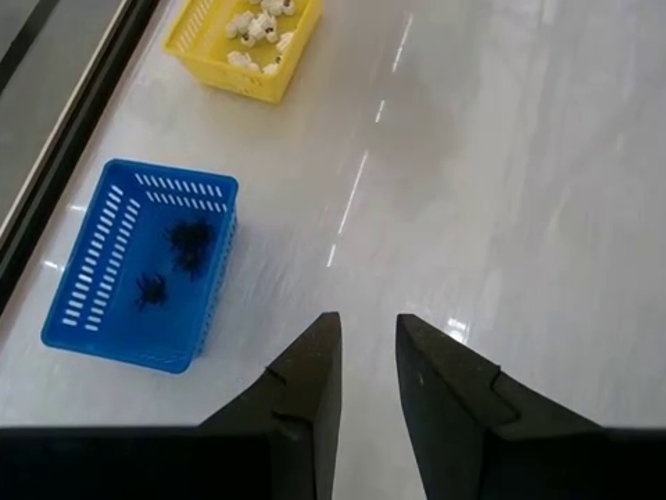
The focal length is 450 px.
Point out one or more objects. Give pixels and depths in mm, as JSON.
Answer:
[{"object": "blue basket", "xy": [144, 264], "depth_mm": 389}]

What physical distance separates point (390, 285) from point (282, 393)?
0.318m

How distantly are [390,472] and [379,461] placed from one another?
0.011 metres

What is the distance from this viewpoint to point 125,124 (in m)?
0.441

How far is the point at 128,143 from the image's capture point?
0.434m

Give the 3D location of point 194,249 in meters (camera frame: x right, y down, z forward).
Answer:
(-0.121, -0.001, 0.391)

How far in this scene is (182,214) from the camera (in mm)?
400

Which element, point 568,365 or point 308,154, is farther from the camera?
point 308,154

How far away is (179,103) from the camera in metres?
0.446

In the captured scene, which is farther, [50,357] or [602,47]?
[602,47]

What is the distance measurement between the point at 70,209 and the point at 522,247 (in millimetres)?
410

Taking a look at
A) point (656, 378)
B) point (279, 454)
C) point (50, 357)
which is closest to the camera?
point (279, 454)

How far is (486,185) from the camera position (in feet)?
1.325

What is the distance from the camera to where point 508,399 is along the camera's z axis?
6.5 cm

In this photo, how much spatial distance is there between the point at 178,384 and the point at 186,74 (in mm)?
304

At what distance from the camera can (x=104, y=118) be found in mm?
444

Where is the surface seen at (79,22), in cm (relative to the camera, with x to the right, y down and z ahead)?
(-93.2, -83.4, 163.3)

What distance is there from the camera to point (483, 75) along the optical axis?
17.34 inches
